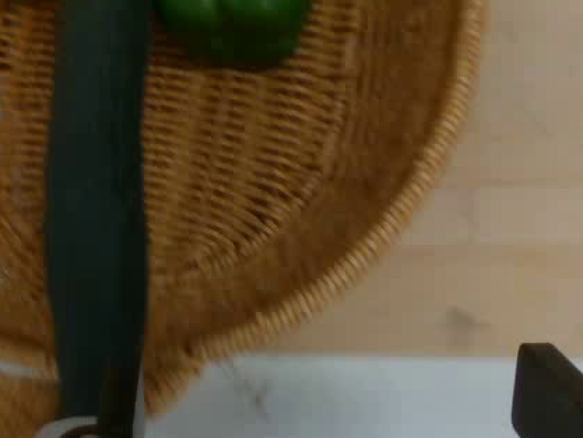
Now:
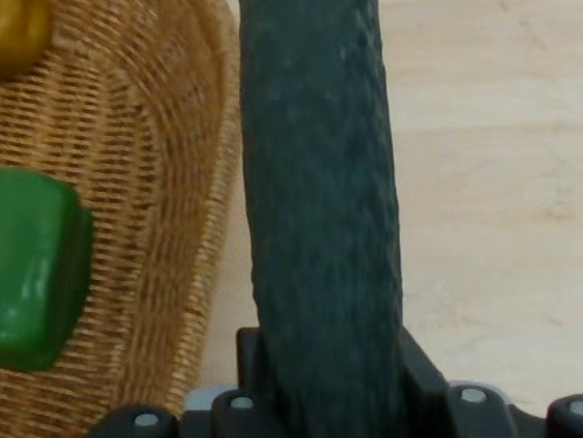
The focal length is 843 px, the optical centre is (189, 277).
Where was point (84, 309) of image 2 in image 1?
[312, 6]
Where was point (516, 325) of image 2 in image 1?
out of view
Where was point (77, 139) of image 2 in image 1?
out of view
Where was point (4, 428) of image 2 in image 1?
[238, 127]
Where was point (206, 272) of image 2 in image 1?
out of view
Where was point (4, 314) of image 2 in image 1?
out of view
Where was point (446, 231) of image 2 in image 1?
out of view
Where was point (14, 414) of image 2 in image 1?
[247, 113]
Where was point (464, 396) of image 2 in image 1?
out of view
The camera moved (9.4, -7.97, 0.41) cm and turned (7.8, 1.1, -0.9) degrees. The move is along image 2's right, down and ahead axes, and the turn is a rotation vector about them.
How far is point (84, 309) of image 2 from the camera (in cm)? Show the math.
Match in image 1: (312, 6)
Lens distortion: small
Corrected for the turn = (312, 6) rotated by (-7.8, -1.1, 0.9) degrees = (295, 130)
Parallax in x = 295 - 84 = 211 px
Pixels from centre = 295 - 189 = 106 px
Depth = (focal length · move right - pixels from centre · move ahead) / parallax = (843 · 9.4 - 106 · 0.41) / 211 = (7924.2 - 43.46) / 211 = 7880.74 / 211 = 37.3 cm
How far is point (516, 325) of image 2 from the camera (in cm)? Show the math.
Match in image 1: out of view, so can't triangulate
Depth by eye ≈ 35.1 cm
